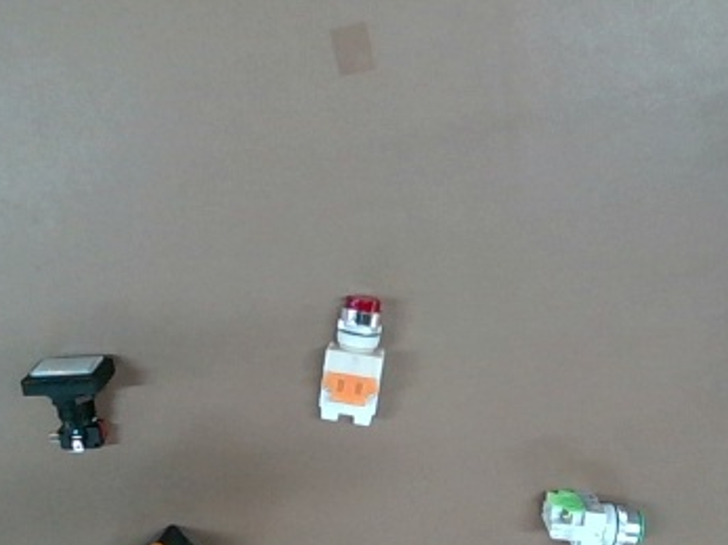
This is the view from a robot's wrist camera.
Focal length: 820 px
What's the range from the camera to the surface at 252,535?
Approximately 22.0 inches

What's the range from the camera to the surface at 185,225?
Approximately 21.1 inches

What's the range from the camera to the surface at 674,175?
Approximately 20.1 inches

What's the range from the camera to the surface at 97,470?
Approximately 22.1 inches

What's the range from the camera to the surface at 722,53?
Approximately 19.6 inches

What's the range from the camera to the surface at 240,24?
Approximately 20.3 inches

